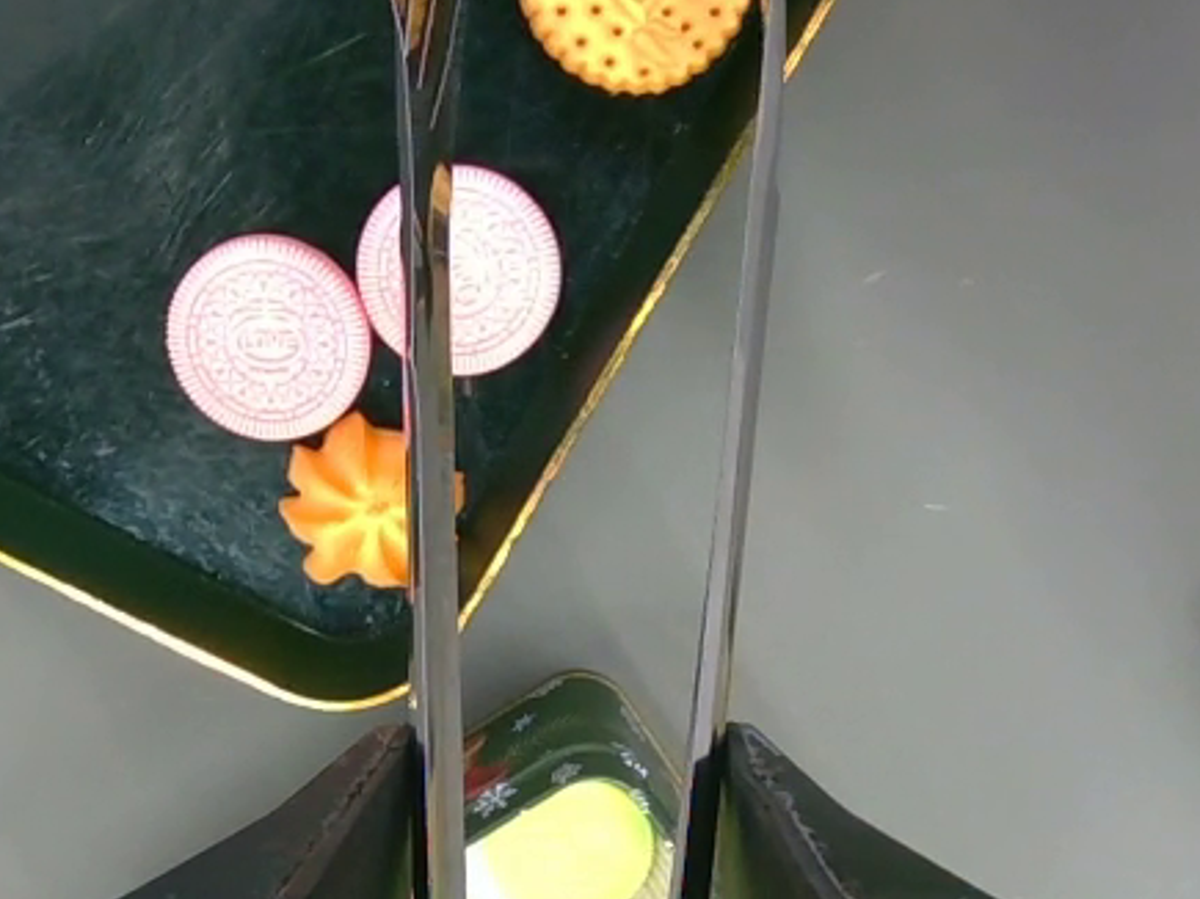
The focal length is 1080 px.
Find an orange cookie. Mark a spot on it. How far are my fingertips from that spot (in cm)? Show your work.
Where the fingertips would meet: at (564, 752), depth: about 14.9 cm
Orange cookie: at (633, 20), depth: about 21.8 cm
Forward = object depth - fingertip depth = 21.8 - 14.9 = 6.9 cm
Right of the fingertips: about 1.4 cm
Down from the fingertips: about -14.0 cm
Distance = sqrt(forward^2 + right^2 + down^2) = sqrt(6.9^2 + 1.4^2 + (-14.0)^2) = 15.7 cm
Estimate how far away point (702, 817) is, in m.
0.14
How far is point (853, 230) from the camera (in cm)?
24.8
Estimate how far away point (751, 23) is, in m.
0.23
